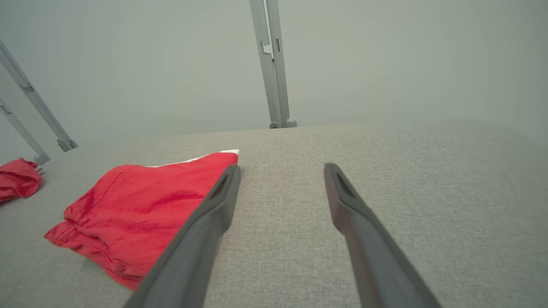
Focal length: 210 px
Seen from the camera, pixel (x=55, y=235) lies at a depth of 20.4 cm.
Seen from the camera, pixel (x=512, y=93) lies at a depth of 59.5 cm.
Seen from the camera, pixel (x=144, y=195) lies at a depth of 24.5 cm.
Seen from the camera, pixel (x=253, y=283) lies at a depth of 19.8 cm.
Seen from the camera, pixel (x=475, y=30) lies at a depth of 52.9 cm.
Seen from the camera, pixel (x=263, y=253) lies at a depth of 21.9 cm.
